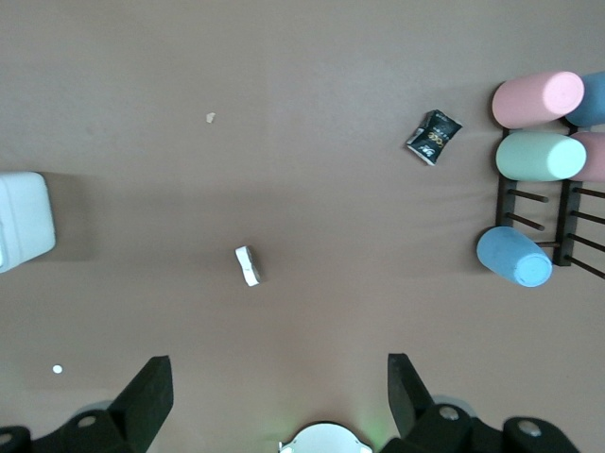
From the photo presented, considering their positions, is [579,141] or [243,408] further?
[243,408]

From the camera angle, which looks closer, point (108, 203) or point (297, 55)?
point (297, 55)

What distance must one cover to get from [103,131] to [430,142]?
0.539 meters

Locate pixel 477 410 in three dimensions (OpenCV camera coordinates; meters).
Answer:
(0.343, 0.362, 0.720)

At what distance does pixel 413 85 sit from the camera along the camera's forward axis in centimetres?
58.0

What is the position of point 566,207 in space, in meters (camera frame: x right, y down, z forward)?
(0.437, -0.035, 0.605)

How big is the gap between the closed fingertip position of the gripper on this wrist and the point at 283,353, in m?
0.568

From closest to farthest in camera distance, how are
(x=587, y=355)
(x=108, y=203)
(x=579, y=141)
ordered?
(x=579, y=141), (x=108, y=203), (x=587, y=355)

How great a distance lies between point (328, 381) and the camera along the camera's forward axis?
713 mm

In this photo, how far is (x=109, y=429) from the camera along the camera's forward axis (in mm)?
99

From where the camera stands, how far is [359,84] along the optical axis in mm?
582

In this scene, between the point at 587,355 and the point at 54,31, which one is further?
the point at 587,355

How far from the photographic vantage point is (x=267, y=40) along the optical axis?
57.0 centimetres

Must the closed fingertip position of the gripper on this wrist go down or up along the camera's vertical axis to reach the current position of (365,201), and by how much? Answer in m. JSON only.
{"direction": "up", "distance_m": 0.105}

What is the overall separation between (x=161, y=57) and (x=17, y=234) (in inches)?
13.96

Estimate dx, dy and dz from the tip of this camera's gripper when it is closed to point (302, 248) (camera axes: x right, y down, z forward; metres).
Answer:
(0.006, -0.023, 0.487)

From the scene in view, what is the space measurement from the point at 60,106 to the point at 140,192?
0.187 metres

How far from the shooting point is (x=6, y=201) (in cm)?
53.5

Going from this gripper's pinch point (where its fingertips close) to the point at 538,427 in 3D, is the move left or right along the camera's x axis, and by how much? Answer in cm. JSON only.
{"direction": "right", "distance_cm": 7.1}

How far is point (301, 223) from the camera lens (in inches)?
25.19

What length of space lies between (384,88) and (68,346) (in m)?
0.758

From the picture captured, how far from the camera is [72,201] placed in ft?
2.101

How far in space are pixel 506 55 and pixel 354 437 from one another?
0.745 m

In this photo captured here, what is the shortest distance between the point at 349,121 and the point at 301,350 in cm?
43.0

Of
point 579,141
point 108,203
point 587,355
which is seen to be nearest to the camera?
point 579,141

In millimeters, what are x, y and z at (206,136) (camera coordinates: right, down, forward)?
(-164, -153, 609)

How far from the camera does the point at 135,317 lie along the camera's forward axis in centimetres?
69.2
